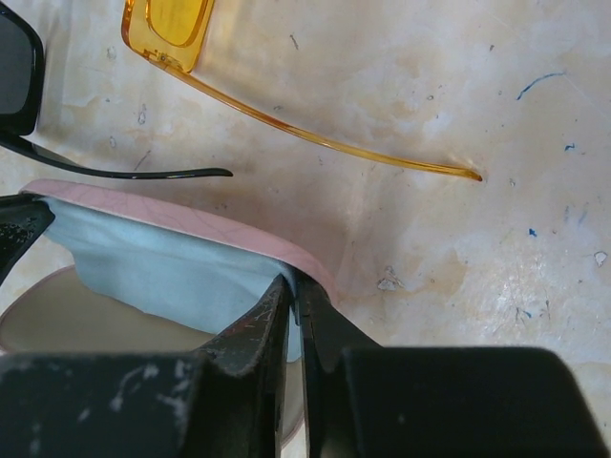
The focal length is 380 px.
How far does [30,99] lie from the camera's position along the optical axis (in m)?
0.215

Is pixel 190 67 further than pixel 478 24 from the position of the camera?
Yes

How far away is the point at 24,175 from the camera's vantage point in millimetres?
232

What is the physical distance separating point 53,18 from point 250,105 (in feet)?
0.438

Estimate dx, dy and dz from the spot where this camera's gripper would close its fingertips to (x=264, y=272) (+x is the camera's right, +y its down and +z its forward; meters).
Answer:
(-0.013, -0.004, 0.004)

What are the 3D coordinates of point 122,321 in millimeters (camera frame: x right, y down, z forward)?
(-96, 47, 195)

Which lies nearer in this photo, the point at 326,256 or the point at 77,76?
the point at 326,256

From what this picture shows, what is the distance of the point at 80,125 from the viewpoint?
0.213 meters

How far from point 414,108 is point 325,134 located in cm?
4.1

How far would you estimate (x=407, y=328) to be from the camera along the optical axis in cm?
17.2

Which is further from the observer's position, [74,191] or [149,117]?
[149,117]

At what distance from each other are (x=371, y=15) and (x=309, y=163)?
0.224 ft

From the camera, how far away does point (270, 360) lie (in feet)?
0.267

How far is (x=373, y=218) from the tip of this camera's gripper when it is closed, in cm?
4.8

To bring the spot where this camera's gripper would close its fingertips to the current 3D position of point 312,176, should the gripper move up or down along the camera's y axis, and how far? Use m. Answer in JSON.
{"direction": "up", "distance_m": 0.046}

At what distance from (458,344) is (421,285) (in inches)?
1.22

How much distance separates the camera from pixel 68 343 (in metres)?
0.184

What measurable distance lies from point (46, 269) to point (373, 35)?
23.6cm

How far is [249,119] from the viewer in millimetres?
182

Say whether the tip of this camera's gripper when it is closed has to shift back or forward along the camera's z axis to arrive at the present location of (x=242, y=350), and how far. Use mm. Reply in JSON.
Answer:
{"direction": "back", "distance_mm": 72}

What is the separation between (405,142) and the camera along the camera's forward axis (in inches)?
6.37

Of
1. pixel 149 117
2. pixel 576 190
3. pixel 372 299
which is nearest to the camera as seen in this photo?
pixel 576 190

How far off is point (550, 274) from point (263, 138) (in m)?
0.139

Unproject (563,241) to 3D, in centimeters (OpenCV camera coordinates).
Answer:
(10.4, 0.4, 14.8)

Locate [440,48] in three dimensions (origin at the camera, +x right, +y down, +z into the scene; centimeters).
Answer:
(5.6, -7.6, 15.3)

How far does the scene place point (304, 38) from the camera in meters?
0.169

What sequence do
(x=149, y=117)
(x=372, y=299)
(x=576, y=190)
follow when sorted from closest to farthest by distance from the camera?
(x=576, y=190) → (x=372, y=299) → (x=149, y=117)
